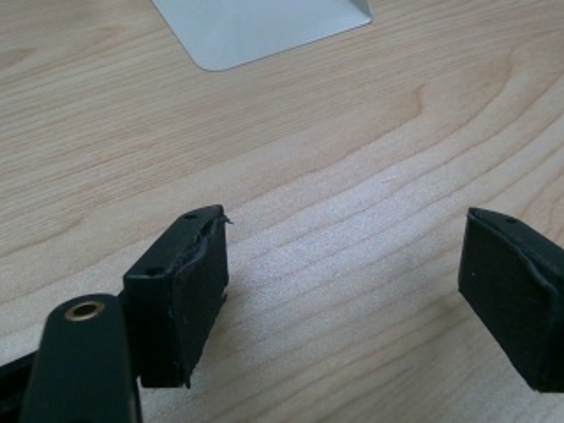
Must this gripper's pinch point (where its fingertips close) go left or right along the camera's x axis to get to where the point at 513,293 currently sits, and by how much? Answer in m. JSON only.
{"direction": "right", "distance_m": 0.028}

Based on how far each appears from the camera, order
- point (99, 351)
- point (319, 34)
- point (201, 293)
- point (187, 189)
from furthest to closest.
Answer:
point (319, 34)
point (187, 189)
point (201, 293)
point (99, 351)

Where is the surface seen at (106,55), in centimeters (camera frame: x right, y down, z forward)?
(-7.3, -6.5, 16.5)

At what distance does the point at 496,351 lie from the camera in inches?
3.86

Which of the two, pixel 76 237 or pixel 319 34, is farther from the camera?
pixel 319 34

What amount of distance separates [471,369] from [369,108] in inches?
3.87

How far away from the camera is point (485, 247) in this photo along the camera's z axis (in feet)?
0.265

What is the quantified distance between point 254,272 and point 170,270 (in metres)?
0.047

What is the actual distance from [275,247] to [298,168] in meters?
0.032

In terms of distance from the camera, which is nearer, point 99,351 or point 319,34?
point 99,351

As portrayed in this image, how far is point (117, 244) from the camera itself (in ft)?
0.384

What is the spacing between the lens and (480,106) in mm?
150

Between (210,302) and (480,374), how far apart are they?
71mm

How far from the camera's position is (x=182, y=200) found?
0.412 ft

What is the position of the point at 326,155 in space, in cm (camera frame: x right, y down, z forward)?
(1.6, -2.0, 13.5)

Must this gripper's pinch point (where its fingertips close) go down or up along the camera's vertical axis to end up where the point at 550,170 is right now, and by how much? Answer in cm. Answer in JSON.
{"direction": "up", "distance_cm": 2.3}

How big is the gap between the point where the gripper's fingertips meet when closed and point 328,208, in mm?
14

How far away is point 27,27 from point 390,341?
19.7cm

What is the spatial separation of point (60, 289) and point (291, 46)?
129 mm

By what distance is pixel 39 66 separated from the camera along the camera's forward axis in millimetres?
161

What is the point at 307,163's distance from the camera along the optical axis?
134 millimetres

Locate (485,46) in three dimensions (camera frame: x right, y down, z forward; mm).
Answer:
(95, -77, 172)

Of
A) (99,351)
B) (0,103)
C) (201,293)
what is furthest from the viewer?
(0,103)

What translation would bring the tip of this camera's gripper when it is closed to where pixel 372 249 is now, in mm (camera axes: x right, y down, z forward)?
(11, 4, 3)

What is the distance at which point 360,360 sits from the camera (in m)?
0.098

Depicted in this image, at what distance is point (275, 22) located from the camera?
17.8 cm

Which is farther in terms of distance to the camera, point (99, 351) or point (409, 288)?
point (409, 288)
